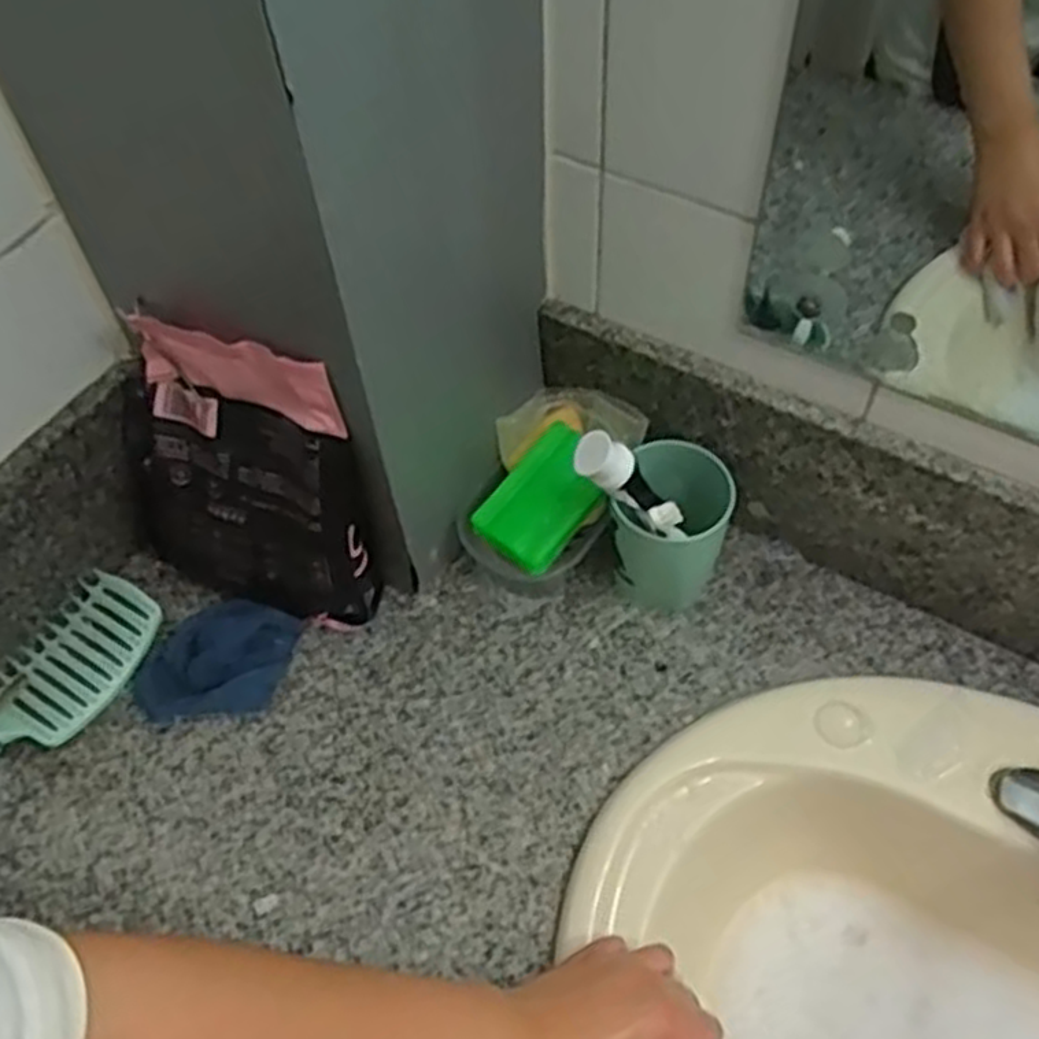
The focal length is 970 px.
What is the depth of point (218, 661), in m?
0.69
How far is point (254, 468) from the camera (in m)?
0.63
